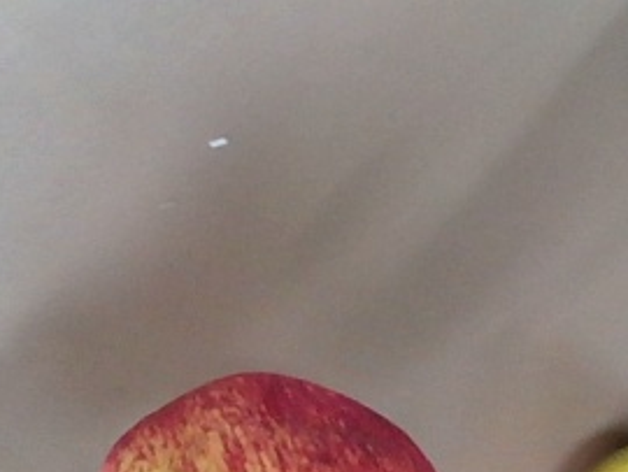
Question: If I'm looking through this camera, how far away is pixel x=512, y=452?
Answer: roughly 26.9 cm

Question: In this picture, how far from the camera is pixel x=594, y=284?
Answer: roughly 26.4 cm

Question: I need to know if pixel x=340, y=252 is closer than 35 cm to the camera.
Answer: yes

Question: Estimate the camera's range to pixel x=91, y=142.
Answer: roughly 21.8 cm

